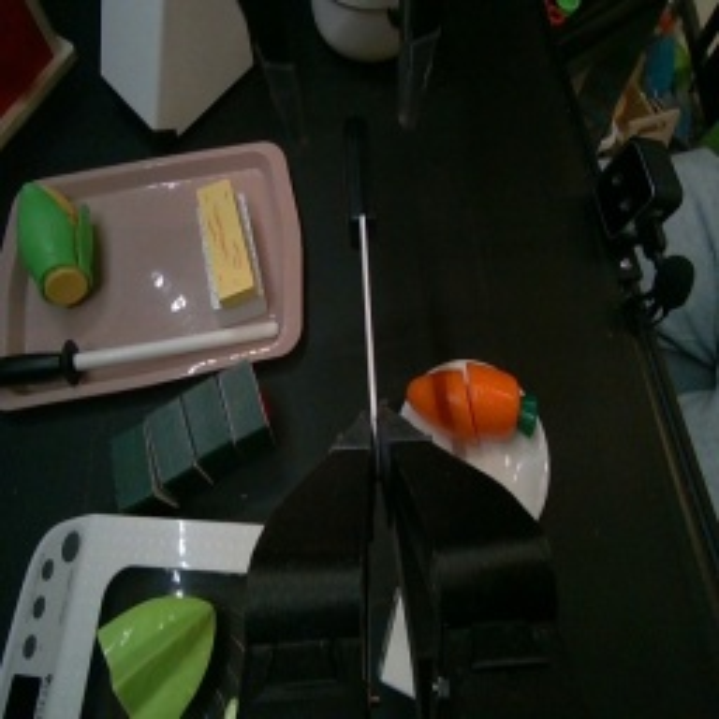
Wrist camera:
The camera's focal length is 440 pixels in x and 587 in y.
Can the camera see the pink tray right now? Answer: yes
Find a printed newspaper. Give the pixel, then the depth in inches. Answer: No printed newspaper in view, so I can't say.
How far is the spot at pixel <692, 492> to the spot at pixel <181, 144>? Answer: roughly 17.8 in
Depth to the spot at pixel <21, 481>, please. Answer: I'd say 11.6 in.
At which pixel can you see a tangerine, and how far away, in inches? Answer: I'd need a view that shows the tangerine, and this one doesn't.
